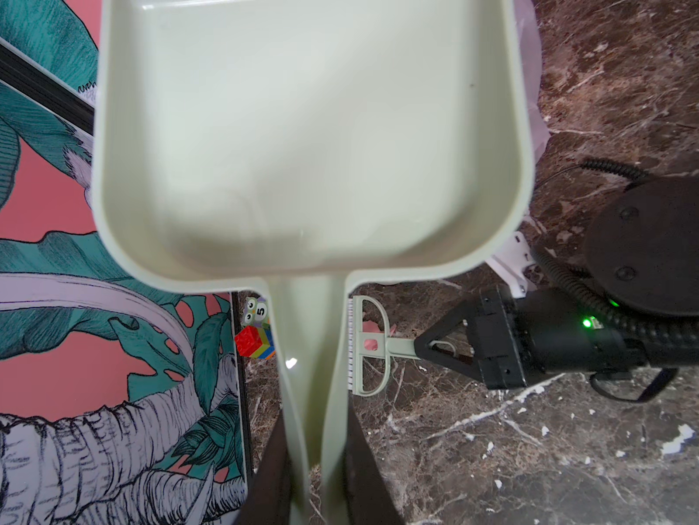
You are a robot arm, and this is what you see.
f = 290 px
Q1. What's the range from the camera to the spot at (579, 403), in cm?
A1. 32.7 cm

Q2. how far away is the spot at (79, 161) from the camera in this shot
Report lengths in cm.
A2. 42.6 cm

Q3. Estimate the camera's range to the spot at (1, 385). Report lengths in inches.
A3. 10.2 in

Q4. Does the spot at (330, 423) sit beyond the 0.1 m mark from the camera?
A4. no

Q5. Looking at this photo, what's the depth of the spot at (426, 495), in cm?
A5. 35.1 cm

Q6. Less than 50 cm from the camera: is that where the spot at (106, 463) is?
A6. yes

